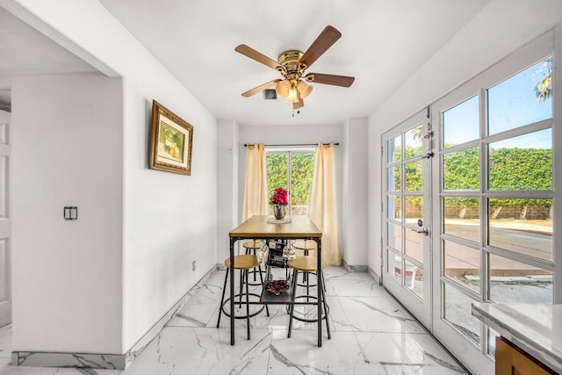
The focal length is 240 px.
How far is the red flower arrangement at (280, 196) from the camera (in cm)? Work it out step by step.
Endpoints: (279, 186), (279, 205)
Real size: about 20.2 cm
Apparent size = 205 - 186 = 19 px
Depth = focal length * real size / apparent size = 240 * 20.2 / 19 = 255.2 cm
